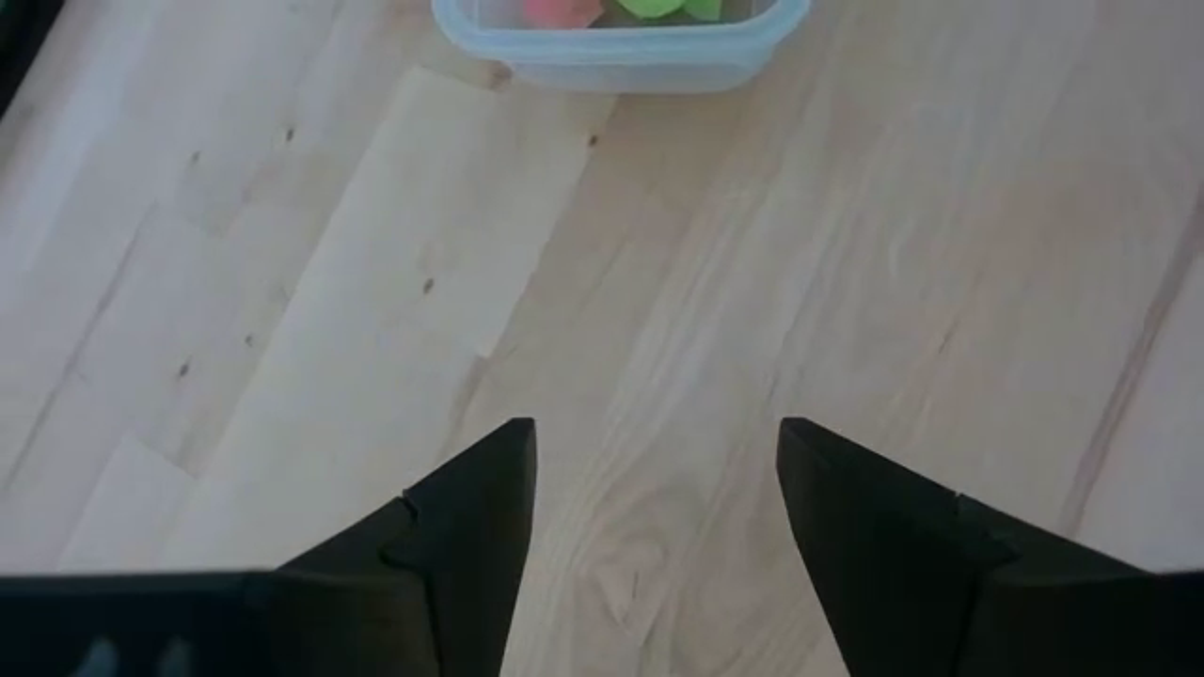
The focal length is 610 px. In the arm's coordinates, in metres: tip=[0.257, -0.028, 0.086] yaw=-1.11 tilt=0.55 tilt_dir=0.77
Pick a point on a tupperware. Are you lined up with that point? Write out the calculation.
Tupperware: at (621, 46)
Where the gripper would land: (692, 451)
Offset right in the image ≈ -0.016 m
Offset up in the image ≈ 0.119 m
Image right, in the arm's axes = (cos(yaw), sin(yaw)) = (cos(-1.11), sin(-1.11)) = (0.445, -0.896)
Image up, in the arm's axes = (-sin(yaw), cos(yaw)) = (0.896, 0.445)
Move = offset right × image right + offset up × image up = -0.016 × (0.445, -0.896) + 0.119 × (0.896, 0.445) = (0.100, 0.067) m
Target = tip + move = (0.257, -0.028) + (0.100, 0.067) = (0.357, 0.039) m
Distance to move = √(0.100² + 0.067²) = 0.120 m
Lined up (within 0.02 m)? 0.120 ≥ 0.02, so no
